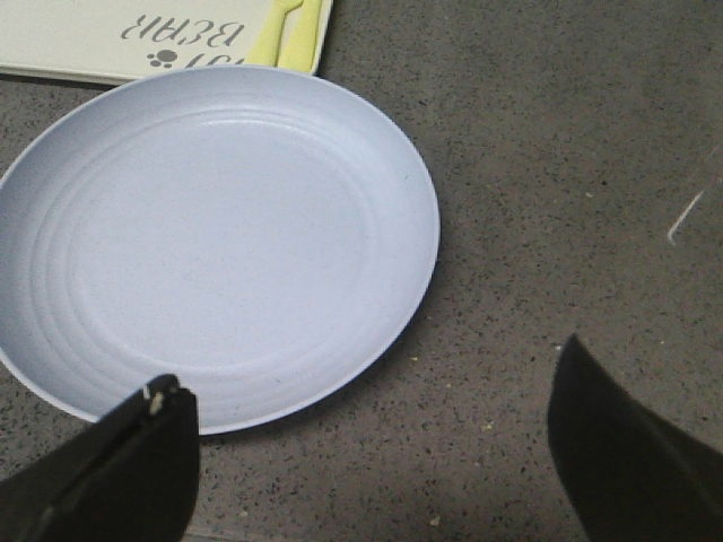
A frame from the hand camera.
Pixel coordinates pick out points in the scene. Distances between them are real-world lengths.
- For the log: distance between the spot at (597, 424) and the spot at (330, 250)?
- about 0.220 m
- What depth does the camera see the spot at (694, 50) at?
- about 0.414 m
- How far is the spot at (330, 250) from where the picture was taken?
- about 0.305 m
